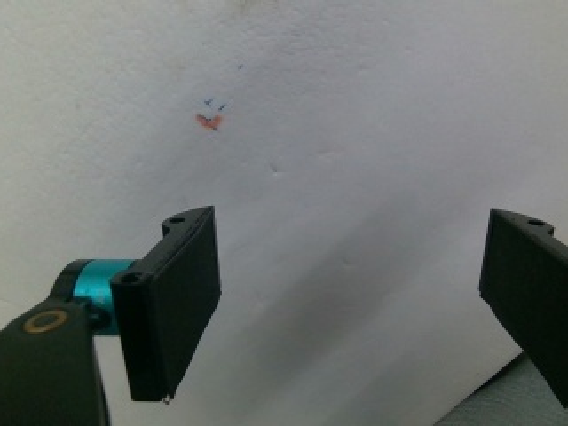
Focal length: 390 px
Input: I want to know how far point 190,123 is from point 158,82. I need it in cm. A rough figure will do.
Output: 2 centimetres
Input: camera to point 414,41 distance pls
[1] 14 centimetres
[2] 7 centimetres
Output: 1
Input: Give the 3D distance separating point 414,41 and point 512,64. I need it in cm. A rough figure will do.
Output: 4 centimetres
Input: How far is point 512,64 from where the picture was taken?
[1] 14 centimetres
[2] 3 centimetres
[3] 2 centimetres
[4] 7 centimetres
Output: 1
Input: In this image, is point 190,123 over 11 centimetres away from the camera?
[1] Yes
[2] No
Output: 1
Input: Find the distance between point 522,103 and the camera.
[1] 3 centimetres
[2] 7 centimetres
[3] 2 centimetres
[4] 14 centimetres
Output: 4
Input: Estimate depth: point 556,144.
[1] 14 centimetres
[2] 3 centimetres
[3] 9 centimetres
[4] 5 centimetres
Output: 1
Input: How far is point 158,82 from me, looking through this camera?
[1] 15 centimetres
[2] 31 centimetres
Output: 1
